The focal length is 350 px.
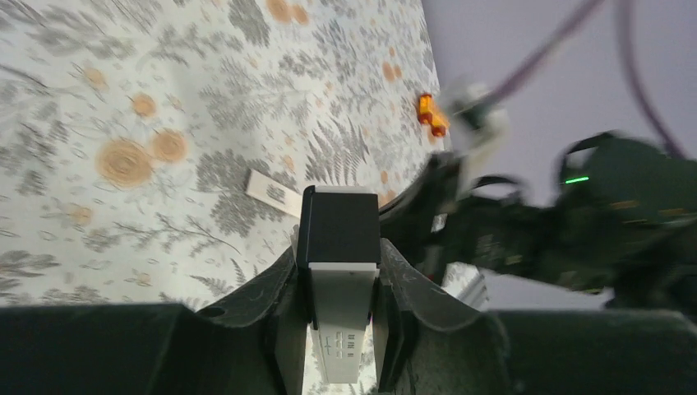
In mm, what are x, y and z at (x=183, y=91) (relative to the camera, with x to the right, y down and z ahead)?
(-158, -103, 332)

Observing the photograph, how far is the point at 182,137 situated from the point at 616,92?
30.39 inches

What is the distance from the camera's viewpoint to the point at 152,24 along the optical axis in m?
0.317

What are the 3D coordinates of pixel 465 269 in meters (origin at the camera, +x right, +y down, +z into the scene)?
(0.265, 0.157, 0.810)

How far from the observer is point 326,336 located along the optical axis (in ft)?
0.446

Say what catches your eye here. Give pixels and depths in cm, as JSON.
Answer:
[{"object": "remote", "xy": [345, 309], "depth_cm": 11.8}]

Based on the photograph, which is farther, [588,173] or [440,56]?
[440,56]

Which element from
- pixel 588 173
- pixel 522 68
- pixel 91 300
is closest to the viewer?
pixel 588 173

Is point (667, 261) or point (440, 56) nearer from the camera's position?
point (667, 261)

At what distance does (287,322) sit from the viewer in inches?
2.84

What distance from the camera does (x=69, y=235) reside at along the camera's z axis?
0.814 feet

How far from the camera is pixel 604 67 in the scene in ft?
2.233

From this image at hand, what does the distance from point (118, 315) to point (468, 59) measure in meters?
0.917

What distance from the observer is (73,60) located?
0.871 feet

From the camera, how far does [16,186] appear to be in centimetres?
23.0

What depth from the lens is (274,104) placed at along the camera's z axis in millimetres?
420

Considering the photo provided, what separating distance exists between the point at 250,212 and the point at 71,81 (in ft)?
0.597

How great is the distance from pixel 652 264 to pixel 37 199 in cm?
40.9
